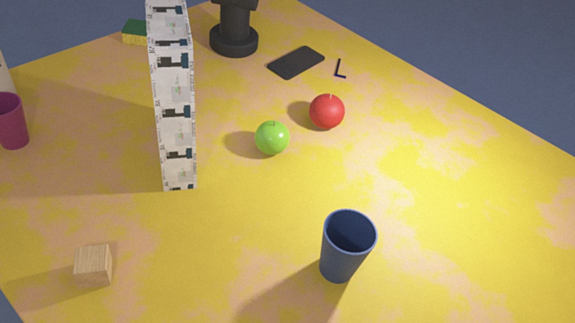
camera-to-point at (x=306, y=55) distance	1.14 m
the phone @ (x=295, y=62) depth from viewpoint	1.11 m
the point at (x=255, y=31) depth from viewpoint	1.14 m
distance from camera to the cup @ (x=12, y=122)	0.77 m
